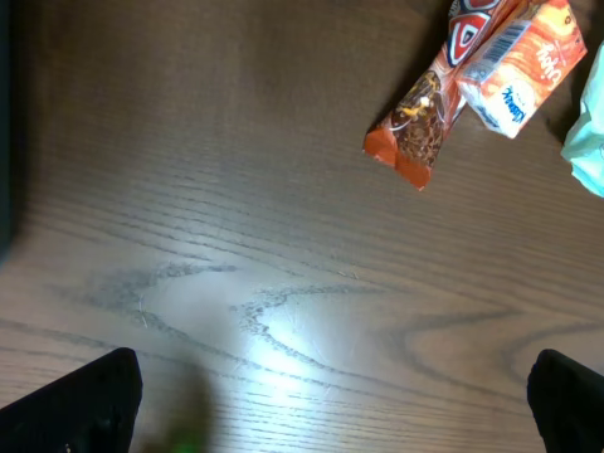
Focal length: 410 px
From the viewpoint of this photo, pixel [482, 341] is 31.9 cm away.
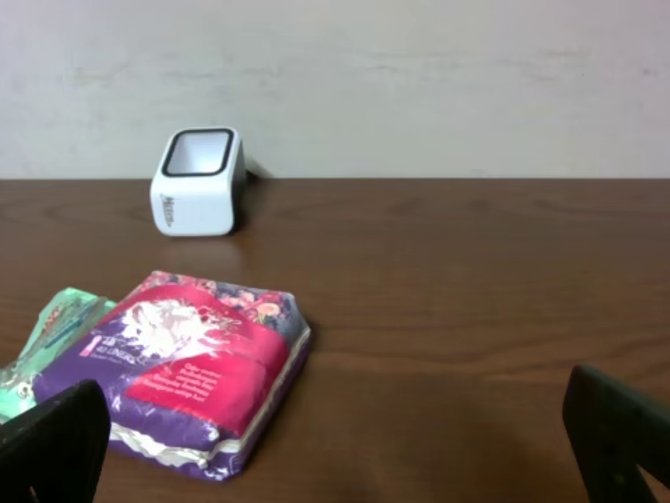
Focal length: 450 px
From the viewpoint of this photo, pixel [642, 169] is 55.9 cm away.
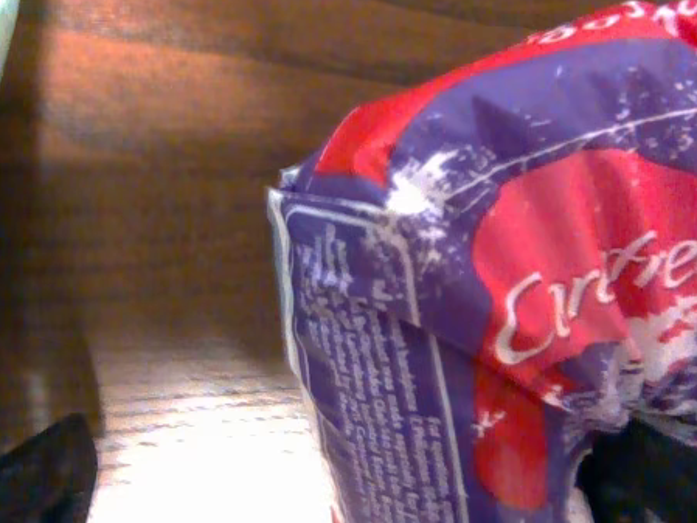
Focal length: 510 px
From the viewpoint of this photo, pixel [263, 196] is 10.2 cm away.
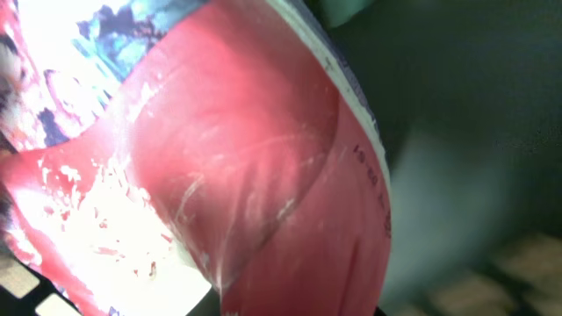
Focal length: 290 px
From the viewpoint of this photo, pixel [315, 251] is 6.3 cm away.
